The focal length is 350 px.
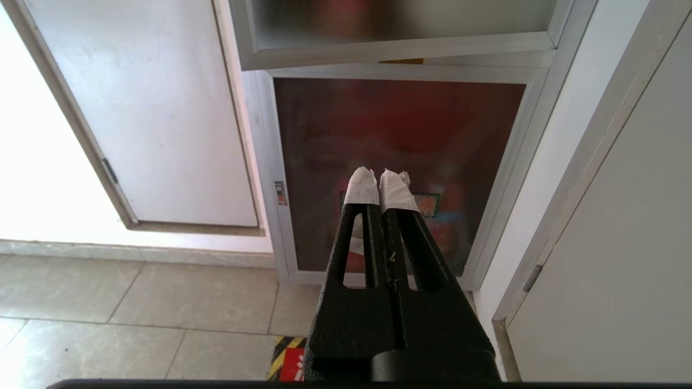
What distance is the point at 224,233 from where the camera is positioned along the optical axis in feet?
4.573

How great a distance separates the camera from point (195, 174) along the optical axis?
1.243m

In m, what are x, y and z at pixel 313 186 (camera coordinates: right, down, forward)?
(-0.093, -0.025, 0.970)

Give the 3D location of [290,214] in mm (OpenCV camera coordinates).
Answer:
(-169, 58, 1043)

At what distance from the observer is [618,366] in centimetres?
58.4

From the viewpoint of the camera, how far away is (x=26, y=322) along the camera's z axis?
129.5cm

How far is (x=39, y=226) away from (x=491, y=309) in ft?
5.800

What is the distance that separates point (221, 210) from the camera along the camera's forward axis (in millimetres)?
1353

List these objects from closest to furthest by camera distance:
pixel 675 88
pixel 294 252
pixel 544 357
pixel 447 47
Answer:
pixel 675 88 < pixel 447 47 < pixel 544 357 < pixel 294 252

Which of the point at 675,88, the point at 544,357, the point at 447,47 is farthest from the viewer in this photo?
the point at 544,357

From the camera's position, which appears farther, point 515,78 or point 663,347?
point 515,78

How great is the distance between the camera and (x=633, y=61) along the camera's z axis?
544 mm

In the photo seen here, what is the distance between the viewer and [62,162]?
120.7 centimetres

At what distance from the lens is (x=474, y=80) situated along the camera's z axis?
74.8cm

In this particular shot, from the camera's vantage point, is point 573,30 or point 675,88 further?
point 573,30

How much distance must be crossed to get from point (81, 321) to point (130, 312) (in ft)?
0.545

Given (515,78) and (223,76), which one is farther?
(223,76)

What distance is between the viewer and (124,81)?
1034mm

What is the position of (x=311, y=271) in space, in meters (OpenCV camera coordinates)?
(-0.122, 0.263, 1.213)

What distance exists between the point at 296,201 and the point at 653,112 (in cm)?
79.1

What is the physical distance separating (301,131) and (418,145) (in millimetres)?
290

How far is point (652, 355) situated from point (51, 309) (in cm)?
179.8

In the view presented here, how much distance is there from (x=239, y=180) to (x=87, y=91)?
52.3cm
